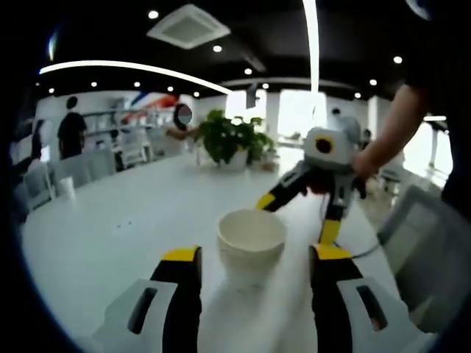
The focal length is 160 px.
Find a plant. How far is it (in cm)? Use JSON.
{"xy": [224, 136], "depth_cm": 65.9}
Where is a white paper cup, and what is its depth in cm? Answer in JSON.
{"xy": [251, 234], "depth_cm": 18.2}
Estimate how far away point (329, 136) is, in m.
0.188
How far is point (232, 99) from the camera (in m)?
5.319
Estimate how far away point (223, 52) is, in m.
2.749
